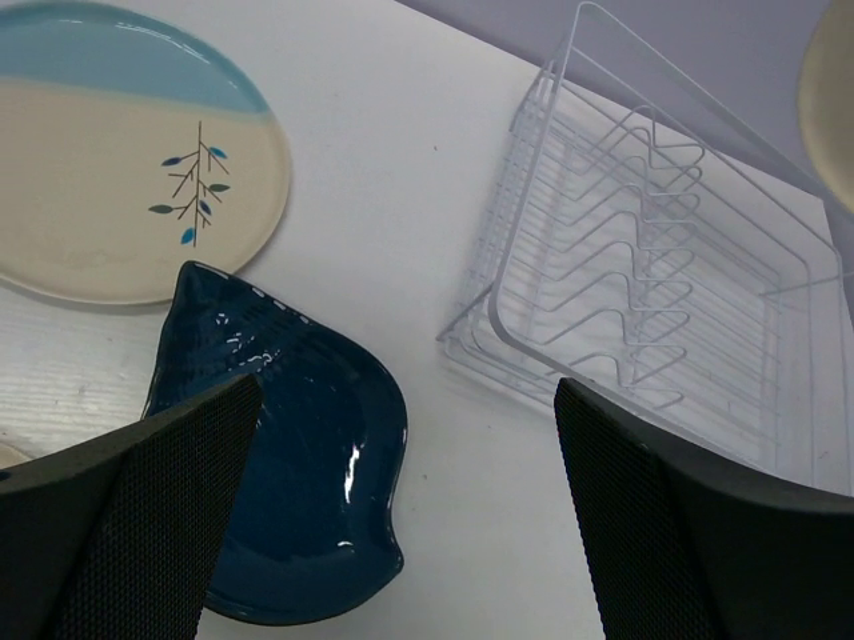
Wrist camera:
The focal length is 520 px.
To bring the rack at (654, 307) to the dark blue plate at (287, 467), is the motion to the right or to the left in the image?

left

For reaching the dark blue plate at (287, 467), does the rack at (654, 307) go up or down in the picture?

down

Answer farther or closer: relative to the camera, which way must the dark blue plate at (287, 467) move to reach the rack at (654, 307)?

farther

